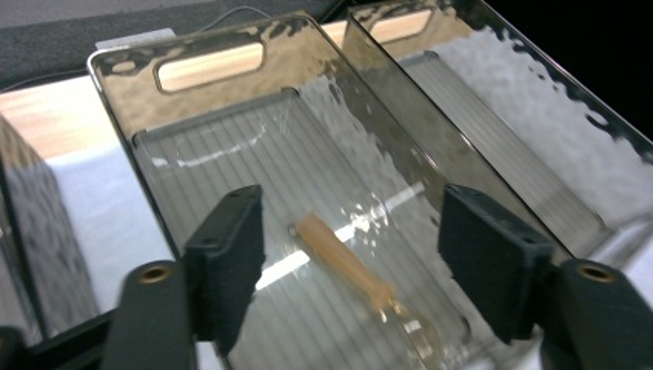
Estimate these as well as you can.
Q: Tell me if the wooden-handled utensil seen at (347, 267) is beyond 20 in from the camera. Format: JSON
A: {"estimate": false}
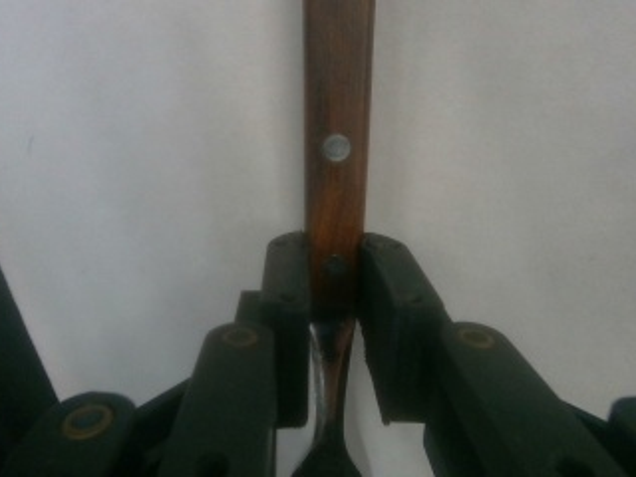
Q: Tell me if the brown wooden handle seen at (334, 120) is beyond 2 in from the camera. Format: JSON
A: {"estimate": true}
